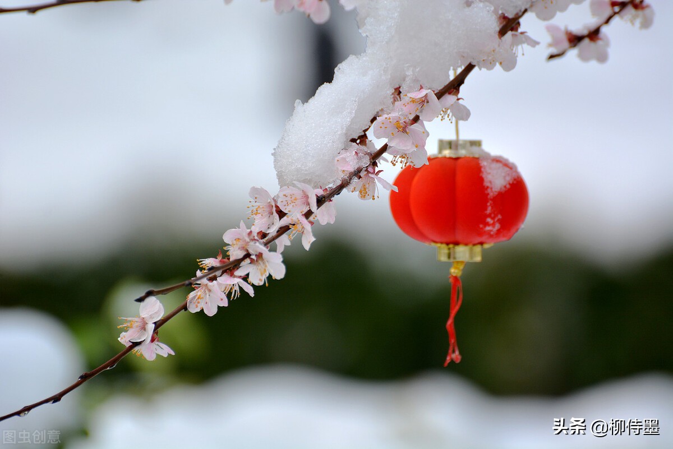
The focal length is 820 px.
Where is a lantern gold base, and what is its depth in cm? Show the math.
Pixel: (460, 252)
Edges: (437, 253), (492, 245)
Size in the image = sqrt((492 - 437)^2 + (253 - 245)^2) = 56 px
Physical size: about 2.8 cm
Distance = focal length * physical size / size in the image = 820 * 2.8 / 56 = 41.0 cm
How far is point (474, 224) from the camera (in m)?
0.392
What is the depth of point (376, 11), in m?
0.329
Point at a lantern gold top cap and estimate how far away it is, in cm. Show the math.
Pixel: (460, 148)
Edges: (437, 147), (485, 152)
Size in the image = sqrt((485 - 437)^2 + (152 - 147)^2) = 48 px
Physical size: about 2.4 cm
Distance = focal length * physical size / size in the image = 820 * 2.4 / 48 = 41.0 cm
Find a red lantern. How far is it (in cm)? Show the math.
Pixel: (459, 209)
Edges: (445, 364), (467, 140)
Size in the image = sqrt((467 - 445)^2 + (364 - 140)^2) = 225 px
Physical size: about 10.9 cm
Distance = focal length * physical size / size in the image = 820 * 10.9 / 225 = 39.7 cm
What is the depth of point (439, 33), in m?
0.319
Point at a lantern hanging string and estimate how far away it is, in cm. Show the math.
Pixel: (453, 310)
Edges: (445, 365), (457, 260)
Size in the image = sqrt((457 - 445)^2 + (365 - 260)^2) = 106 px
Physical size: about 5.5 cm
Distance = focal length * physical size / size in the image = 820 * 5.5 / 106 = 42.5 cm
